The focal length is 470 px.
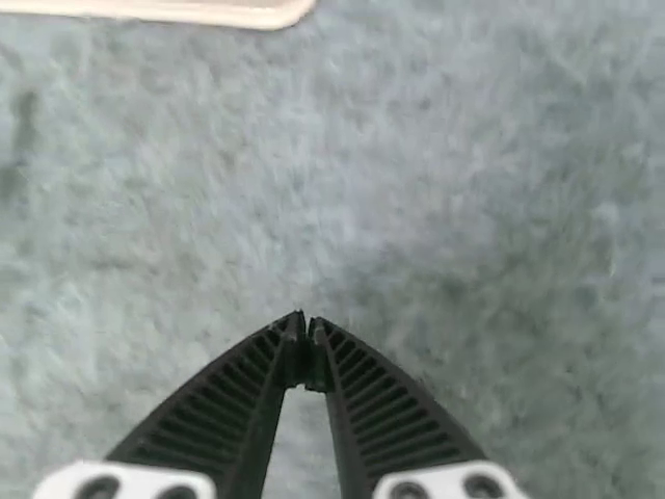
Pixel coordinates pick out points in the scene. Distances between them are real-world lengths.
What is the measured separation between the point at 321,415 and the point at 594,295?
8.9 cm

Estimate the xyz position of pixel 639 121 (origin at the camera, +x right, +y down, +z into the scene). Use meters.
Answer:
(0.095, -0.041, 0.150)

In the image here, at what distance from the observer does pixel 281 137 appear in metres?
0.165

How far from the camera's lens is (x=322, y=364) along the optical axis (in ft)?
0.380

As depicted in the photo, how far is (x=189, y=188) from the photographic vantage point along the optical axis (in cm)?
16.5

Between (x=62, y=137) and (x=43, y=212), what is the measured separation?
29mm

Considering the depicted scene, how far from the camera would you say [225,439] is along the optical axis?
0.280 ft

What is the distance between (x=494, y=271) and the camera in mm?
145

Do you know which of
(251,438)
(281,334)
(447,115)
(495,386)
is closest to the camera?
(251,438)

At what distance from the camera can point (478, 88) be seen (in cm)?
15.9

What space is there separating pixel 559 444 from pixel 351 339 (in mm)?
69

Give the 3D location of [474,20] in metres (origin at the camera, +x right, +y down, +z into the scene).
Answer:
(0.046, -0.080, 0.164)

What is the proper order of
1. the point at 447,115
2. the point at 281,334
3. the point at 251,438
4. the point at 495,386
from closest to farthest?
the point at 251,438 < the point at 281,334 < the point at 495,386 < the point at 447,115

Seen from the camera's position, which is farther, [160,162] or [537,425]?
[160,162]

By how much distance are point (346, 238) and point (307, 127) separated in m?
0.043

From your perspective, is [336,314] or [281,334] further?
[336,314]

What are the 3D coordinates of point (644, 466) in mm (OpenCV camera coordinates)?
(84, 60, 130)

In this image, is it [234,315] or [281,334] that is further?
[234,315]

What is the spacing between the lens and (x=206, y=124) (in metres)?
0.169

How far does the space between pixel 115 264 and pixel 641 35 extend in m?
0.193

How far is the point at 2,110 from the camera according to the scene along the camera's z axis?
179 millimetres

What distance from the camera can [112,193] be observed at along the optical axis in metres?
0.167

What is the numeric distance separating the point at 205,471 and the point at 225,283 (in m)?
0.083
